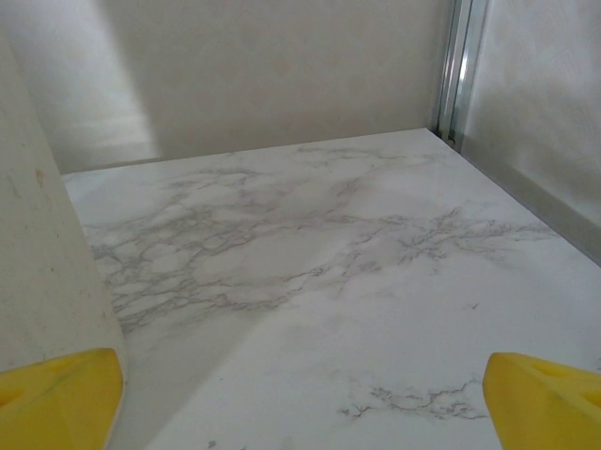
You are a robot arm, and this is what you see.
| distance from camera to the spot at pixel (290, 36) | 42.5 centimetres |
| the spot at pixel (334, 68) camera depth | 45.4 centimetres |
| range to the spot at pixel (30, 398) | 6.6 centimetres |
